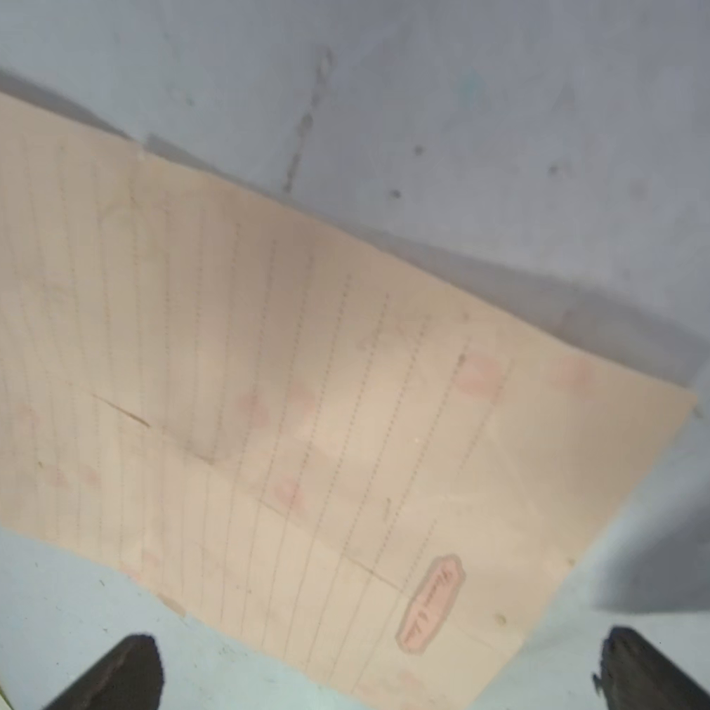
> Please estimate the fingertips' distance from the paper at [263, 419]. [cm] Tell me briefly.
From the fingertips, the distance to the paper at [263, 419] comes to 5.5 cm.
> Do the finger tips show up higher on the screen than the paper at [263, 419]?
No.
